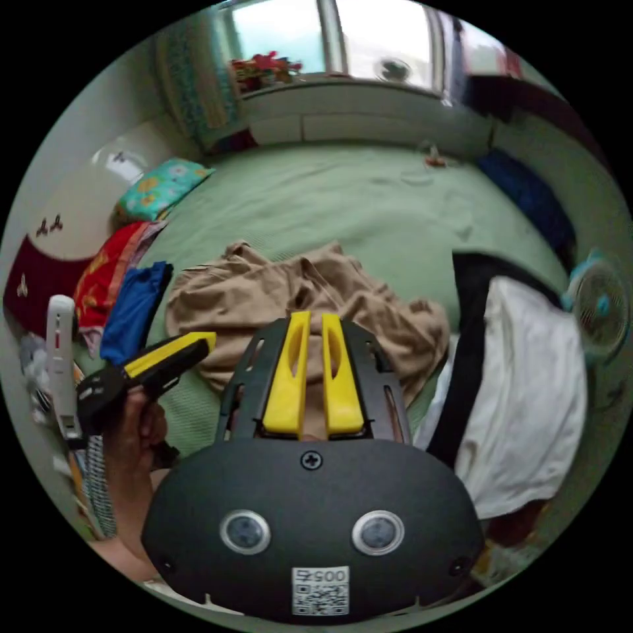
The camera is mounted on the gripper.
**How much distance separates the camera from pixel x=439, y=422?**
The camera is 6.6 inches from pixel x=439, y=422.

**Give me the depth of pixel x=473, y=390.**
The depth is 6.2 inches.

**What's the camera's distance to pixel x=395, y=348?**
10.4 inches from the camera.

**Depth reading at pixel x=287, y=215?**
That's 19.5 inches.

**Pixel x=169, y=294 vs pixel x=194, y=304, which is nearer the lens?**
Pixel x=194, y=304, I think.

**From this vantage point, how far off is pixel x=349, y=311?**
The depth is 11.5 inches.

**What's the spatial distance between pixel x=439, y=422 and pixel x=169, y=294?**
About 25.5 inches apart.

